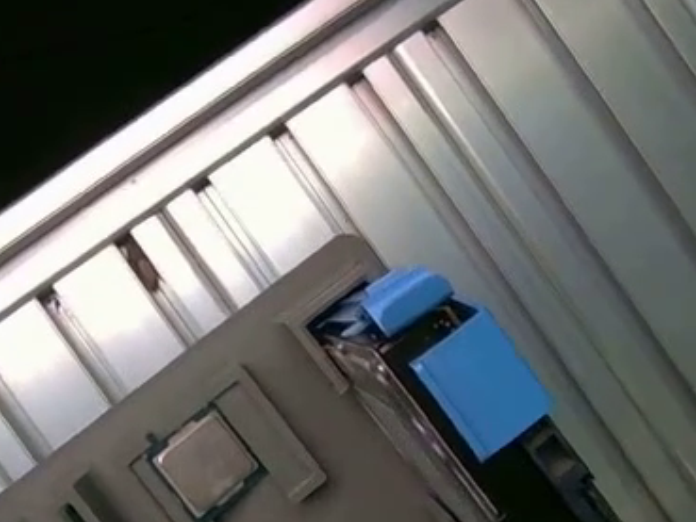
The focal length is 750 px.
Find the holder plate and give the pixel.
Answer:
(308,353)

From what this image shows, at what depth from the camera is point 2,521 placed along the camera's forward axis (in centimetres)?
28.9

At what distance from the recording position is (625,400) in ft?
1.083

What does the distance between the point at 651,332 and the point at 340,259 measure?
0.461 feet

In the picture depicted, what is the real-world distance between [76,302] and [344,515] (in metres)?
0.143

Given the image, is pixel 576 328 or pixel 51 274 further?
pixel 576 328

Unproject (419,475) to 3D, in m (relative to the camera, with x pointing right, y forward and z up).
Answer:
(0.029, 0.306, -0.089)

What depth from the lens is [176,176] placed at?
0.314 meters

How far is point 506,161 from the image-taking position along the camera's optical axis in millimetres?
330

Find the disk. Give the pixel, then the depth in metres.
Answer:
(476, 385), 0.159 metres

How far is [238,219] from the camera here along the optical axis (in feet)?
1.037

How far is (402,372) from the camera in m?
0.161

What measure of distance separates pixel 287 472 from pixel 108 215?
5.14 inches

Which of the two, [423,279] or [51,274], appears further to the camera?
[51,274]

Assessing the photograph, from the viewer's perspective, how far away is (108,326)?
0.306 metres

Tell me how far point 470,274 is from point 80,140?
3.024 ft

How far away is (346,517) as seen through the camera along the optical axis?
0.304 metres

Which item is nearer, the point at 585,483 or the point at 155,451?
the point at 585,483

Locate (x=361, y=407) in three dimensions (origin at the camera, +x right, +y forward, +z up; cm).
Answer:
(0.5, 30.7, -6.1)
